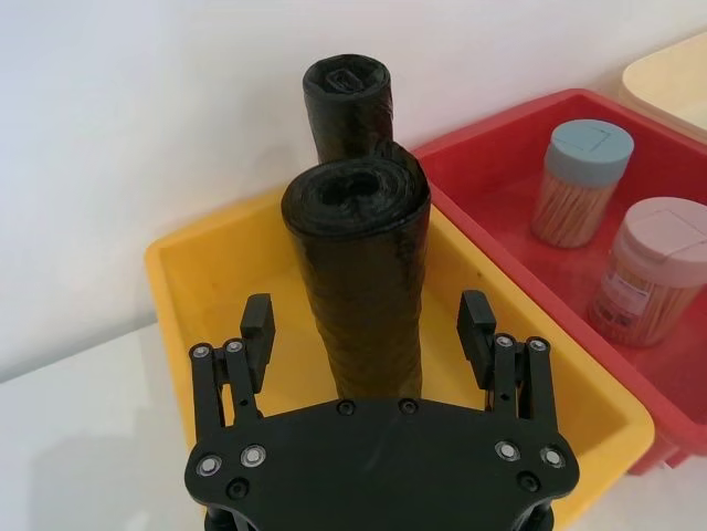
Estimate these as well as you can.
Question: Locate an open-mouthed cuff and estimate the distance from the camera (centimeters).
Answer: Not in frame

Question: Check whether the camera can see a yellow bin. Reply YES or NO.
Answer: YES

Question: dist the point at x=136, y=381 to the garbage bag at x=361, y=267 in centimeters?
Answer: Around 25.3 centimetres

Question: Give the pixel coordinates of a slimmer black roll.
Answer: x=348, y=100

